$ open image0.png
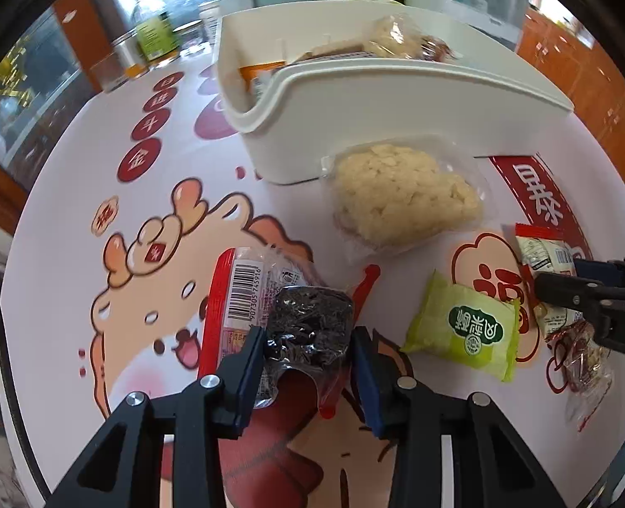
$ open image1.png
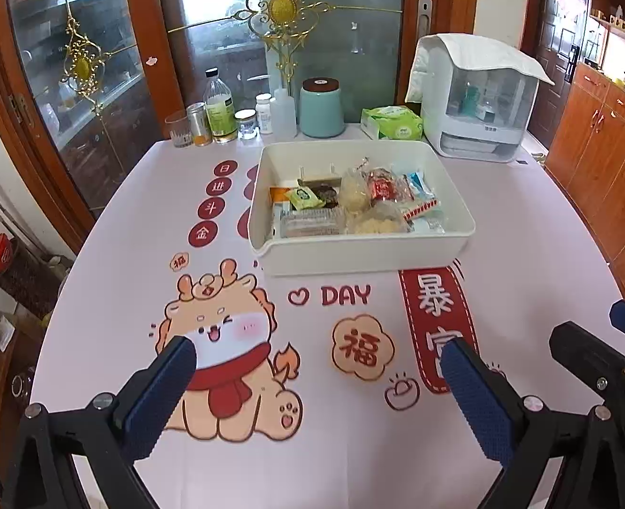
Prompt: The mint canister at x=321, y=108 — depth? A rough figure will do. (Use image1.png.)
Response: Maybe 25 inches.

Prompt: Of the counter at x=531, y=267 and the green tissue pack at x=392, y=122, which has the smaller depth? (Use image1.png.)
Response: The nearer one is the counter.

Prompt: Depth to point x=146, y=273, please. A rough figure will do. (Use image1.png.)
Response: Depth: 18 inches.

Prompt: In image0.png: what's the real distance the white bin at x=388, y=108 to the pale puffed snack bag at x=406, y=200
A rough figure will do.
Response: It comes to 2 inches.

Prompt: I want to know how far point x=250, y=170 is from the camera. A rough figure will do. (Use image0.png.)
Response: Roughly 7 inches from the viewpoint.

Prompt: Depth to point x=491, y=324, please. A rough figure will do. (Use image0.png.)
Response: Around 4 inches.

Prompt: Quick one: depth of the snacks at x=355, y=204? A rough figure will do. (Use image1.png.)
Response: That's 18 inches.

